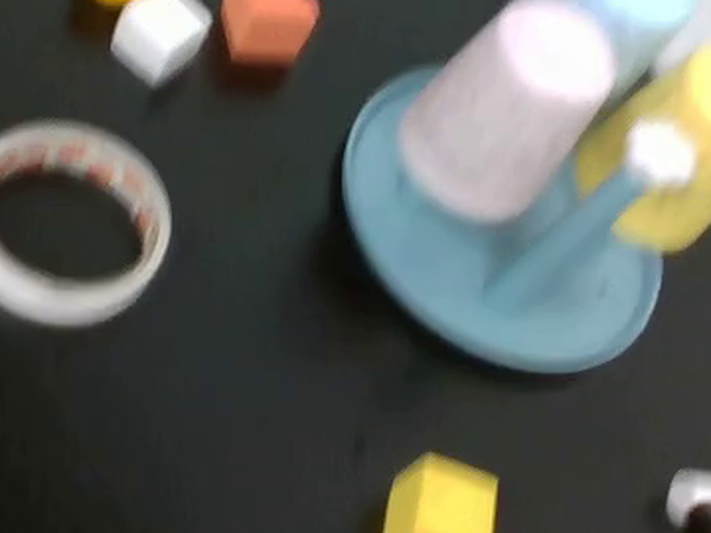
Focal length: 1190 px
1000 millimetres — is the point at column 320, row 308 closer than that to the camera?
Yes
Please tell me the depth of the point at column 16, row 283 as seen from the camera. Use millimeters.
478 millimetres
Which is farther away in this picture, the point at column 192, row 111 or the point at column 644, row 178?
The point at column 192, row 111
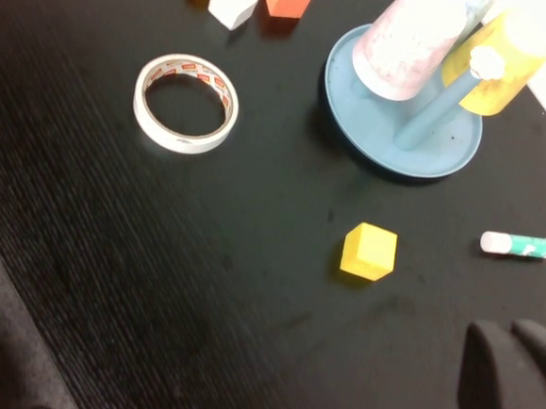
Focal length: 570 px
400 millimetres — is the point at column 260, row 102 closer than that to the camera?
No
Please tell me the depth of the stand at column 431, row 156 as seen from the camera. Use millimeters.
567 millimetres
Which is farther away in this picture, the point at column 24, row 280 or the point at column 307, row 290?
The point at column 307, row 290
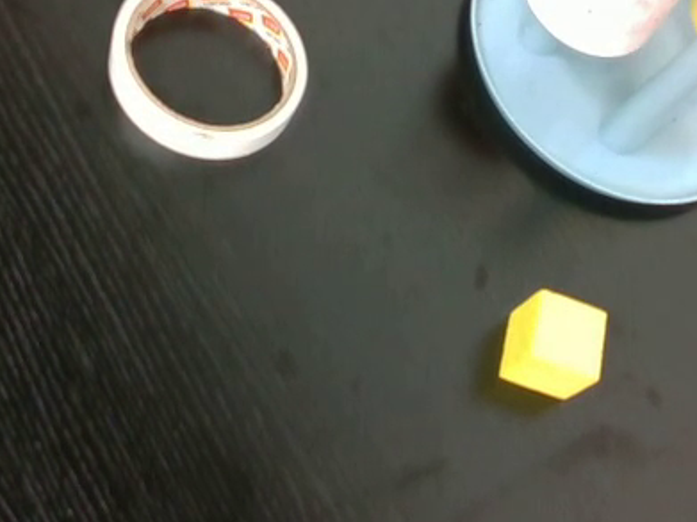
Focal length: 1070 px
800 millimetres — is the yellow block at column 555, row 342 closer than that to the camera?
Yes
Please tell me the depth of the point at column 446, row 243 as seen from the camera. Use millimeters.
512 millimetres
